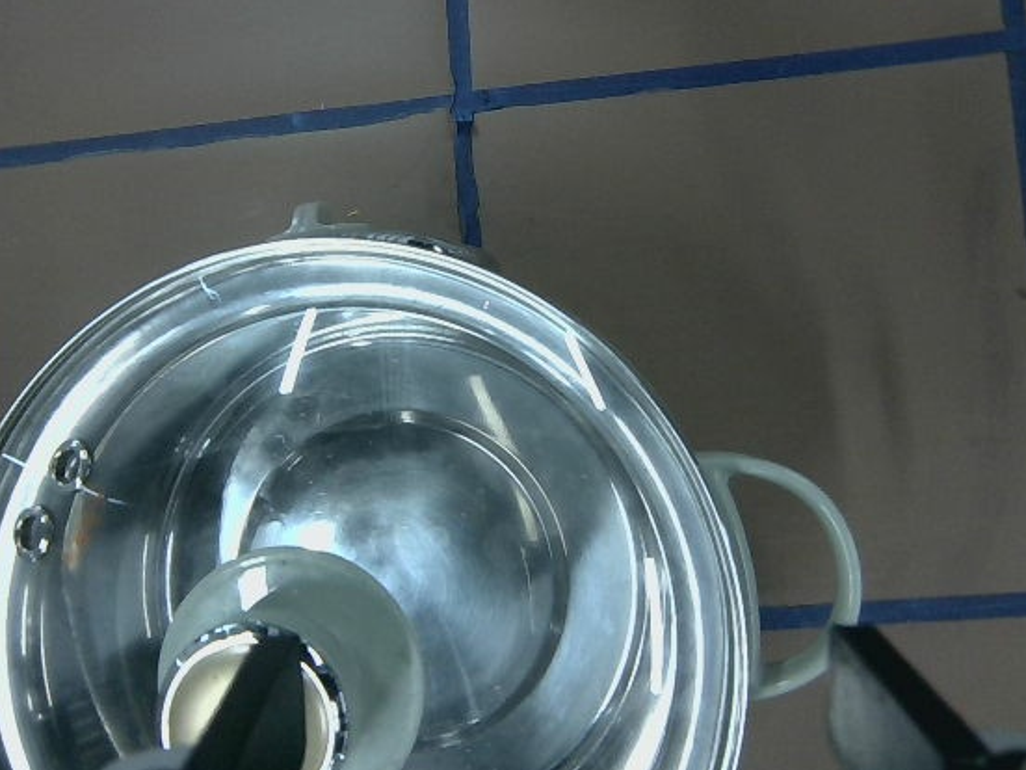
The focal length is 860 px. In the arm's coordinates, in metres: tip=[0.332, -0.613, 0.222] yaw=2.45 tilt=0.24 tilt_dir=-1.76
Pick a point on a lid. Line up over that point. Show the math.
Lid: pixel (474, 430)
Going straight down, the gripper lands at: (582, 544)
Error right in the image ≈ -0.040 m
Error up in the image ≈ 0.044 m
Image right, in the arm's axes = (cos(yaw), sin(yaw)) = (cos(2.45), sin(2.45)) = (-0.770, 0.638)
Image up, in the arm's axes = (-sin(yaw), cos(yaw)) = (-0.638, -0.770)
Move = error right · image right + error up · image up = -0.040 · (-0.770, 0.638) + 0.044 · (-0.638, -0.770) = (0.003, -0.059) m
Goal = tip + move = (0.332, -0.613) + (0.003, -0.059) = (0.335, -0.672) m
Distance to move = √(0.003² + (-0.059)²) = 0.059 m
Lined up before the move (within 0.02 m)? 0.059 ≥ 0.02, so no
